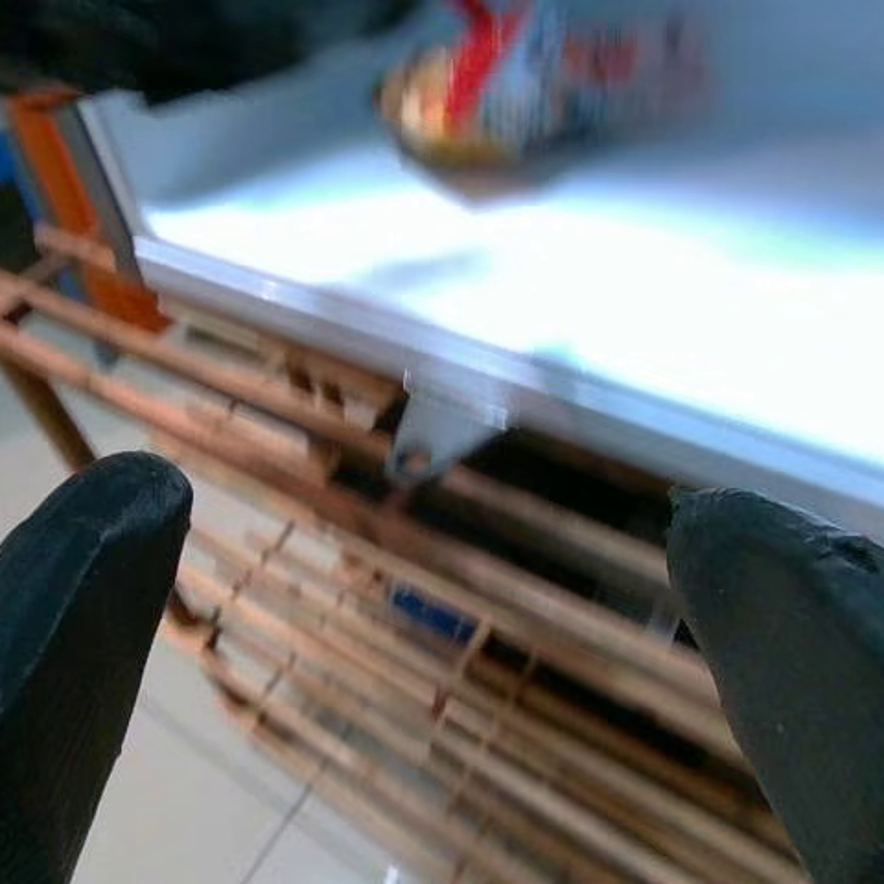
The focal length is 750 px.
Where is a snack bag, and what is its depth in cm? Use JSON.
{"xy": [533, 78], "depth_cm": 29.5}
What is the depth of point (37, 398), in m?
0.46
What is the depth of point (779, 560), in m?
0.08
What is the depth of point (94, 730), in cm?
7.2
